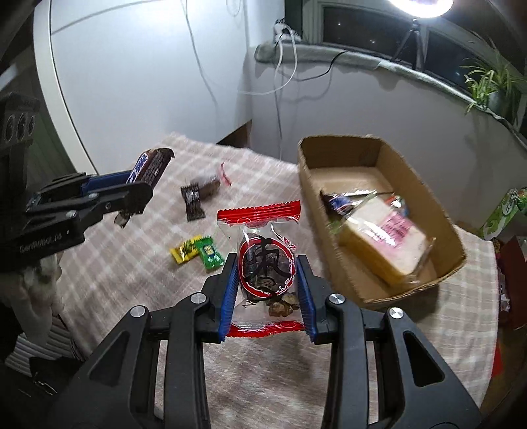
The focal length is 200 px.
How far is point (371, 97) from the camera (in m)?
0.496
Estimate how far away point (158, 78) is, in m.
0.371
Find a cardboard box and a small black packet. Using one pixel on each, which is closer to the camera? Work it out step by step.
Cardboard box: pixel (332, 163), depth ≈ 33.6 cm
Small black packet: pixel (191, 192), depth ≈ 27.4 cm
Comparison: 27.4 < 33.6
Answer: small black packet
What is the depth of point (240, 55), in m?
0.566
